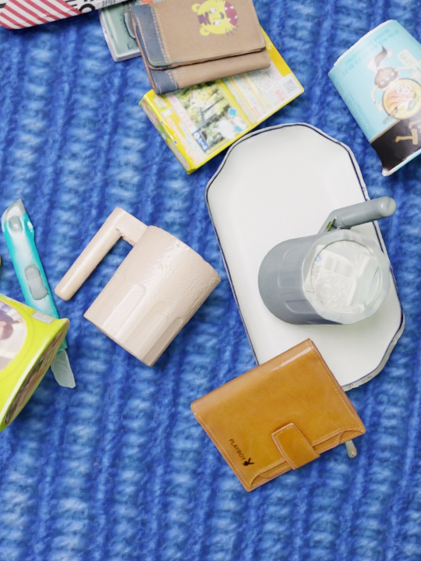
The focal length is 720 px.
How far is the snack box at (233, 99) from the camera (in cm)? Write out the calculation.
Edge pixels: (161, 137), (281, 55)
True size ~ 14.2 cm
Apparent size = sqrt((281 - 161)**2 + (137 - 55)**2) = 145 px
Depth = focal length * true size / apparent size = 720 * 14.2 / 145 = 70.5 cm
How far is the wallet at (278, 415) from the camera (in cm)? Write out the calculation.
Edge pixels: (218, 450), (340, 385)
True size ~ 13.1 cm
Apparent size = sqrt((340 - 218)**2 + (450 - 385)**2) = 138 px
Depth = focal length * true size / apparent size = 720 * 13.1 / 138 = 68.3 cm
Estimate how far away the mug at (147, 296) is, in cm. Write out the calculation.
Edge pixels: (87, 246), (186, 323)
True size ~ 11.7 cm
Apparent size = sqrt((186 - 87)**2 + (323 - 246)**2) = 125 px
Depth = focal length * true size / apparent size = 720 * 11.7 / 125 = 67.4 cm
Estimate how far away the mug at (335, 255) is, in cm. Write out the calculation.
Edge pixels: (258, 269), (388, 269)
True size ~ 11.5 cm
Apparent size = 388 - 258 = 130 px
Depth = focal length * true size / apparent size = 720 * 11.5 / 130 = 63.7 cm
